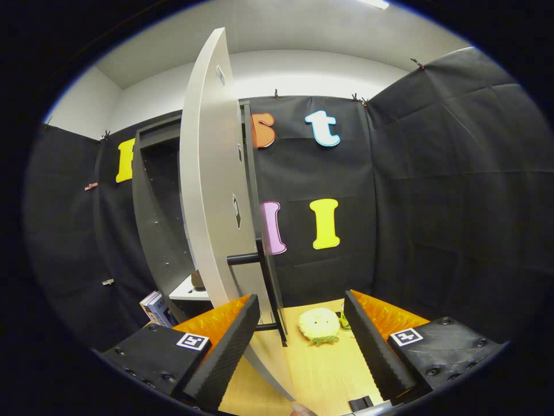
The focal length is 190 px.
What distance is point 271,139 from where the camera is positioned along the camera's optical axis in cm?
103.5

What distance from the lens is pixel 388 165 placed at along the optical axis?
94.1cm

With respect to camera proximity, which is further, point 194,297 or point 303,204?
point 303,204

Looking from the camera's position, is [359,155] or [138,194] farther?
[359,155]

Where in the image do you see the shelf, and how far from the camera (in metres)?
(185, 293), 0.512 metres

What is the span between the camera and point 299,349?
0.489 meters

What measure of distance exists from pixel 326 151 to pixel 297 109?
1.232 ft

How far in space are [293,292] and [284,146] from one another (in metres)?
0.998

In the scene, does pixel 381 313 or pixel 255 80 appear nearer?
pixel 381 313

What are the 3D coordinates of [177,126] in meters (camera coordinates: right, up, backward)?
(-0.311, 0.285, -0.470)

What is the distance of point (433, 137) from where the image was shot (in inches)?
22.86

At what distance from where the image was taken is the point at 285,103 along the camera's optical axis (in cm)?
105.3

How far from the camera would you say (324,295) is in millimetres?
1056

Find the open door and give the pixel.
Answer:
[208,190]

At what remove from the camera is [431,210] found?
2.167 ft

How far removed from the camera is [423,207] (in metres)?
0.711

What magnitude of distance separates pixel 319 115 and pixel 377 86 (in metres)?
0.722

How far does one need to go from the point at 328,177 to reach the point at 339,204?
197 mm

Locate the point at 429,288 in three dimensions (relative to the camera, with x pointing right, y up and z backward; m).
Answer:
(0.748, -0.456, -0.629)
